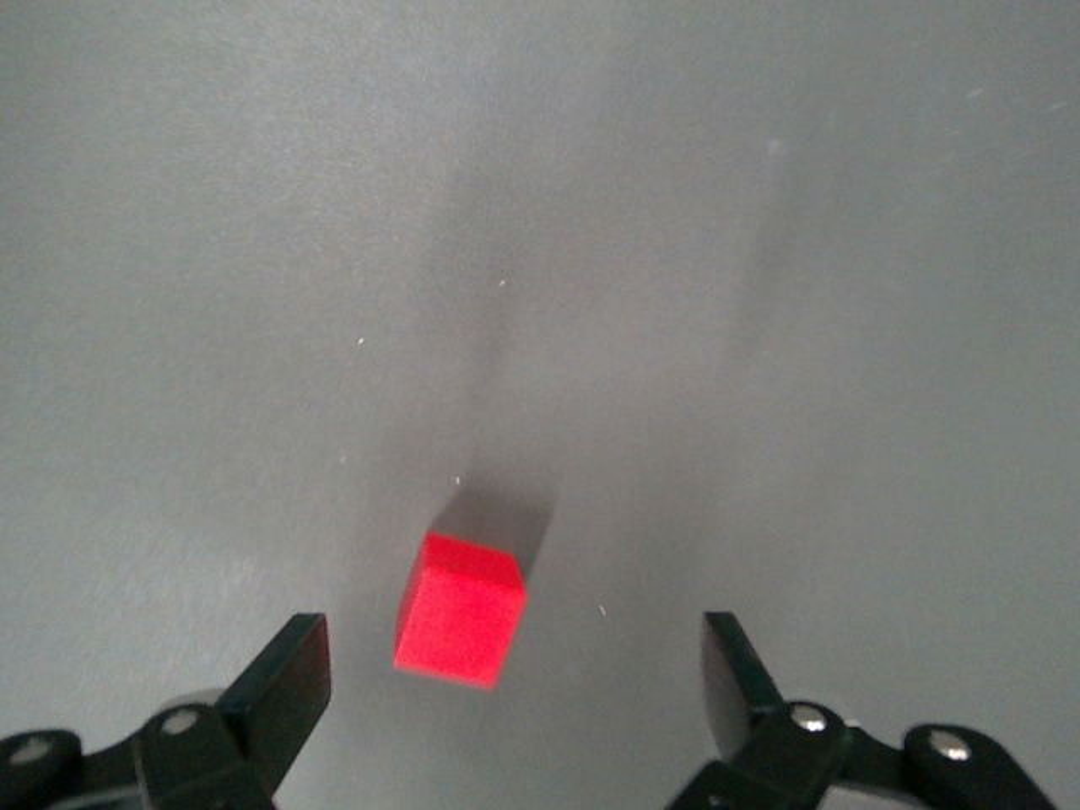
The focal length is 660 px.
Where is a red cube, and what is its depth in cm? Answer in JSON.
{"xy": [463, 603], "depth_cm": 20.5}
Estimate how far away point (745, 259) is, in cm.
24.4
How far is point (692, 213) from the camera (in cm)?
23.8
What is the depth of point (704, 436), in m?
0.25
